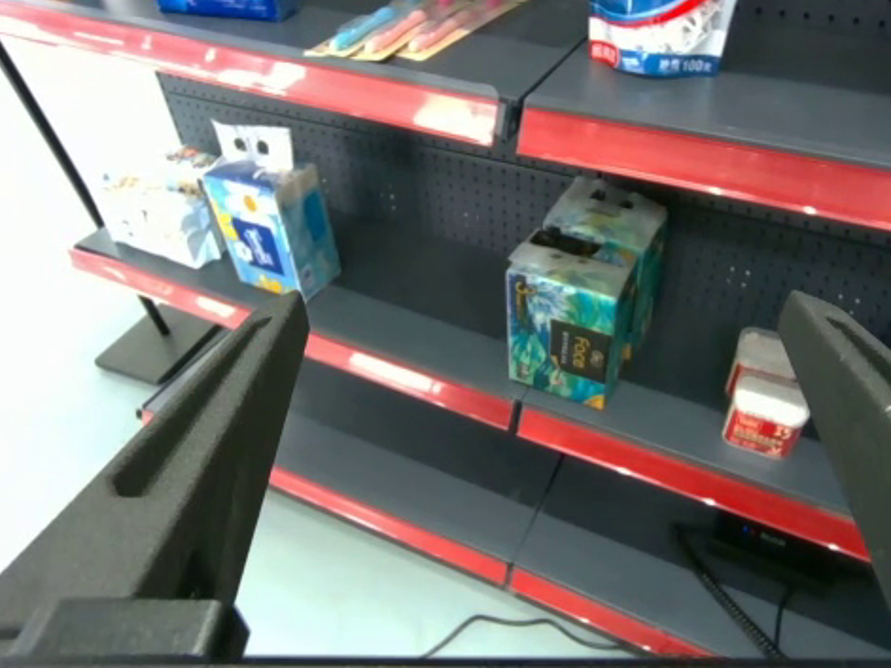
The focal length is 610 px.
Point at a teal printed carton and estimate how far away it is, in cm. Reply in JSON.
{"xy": [566, 288], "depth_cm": 67.5}
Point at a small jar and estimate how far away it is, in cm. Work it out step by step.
Pixel: (768, 409)
Opposite edges: (732, 404), (802, 426)
Span in the image = √((802 - 732)² + (426 - 404)²) = 73 px
Physical span ≈ 7.9 cm
Distance = focal length · physical span / span in the image = 610 · 7.9 / 73 = 66.0 cm
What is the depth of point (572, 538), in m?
1.05
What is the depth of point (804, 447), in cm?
74.5
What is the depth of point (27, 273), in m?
1.84
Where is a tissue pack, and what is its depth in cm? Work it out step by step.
Pixel: (604, 214)
Opposite edges: (580, 176), (654, 299)
Span in the image = √((654 - 580)² + (299 - 176)²) = 144 px
Physical span ≈ 19.3 cm
Distance = focal length · physical span / span in the image = 610 · 19.3 / 144 = 81.8 cm
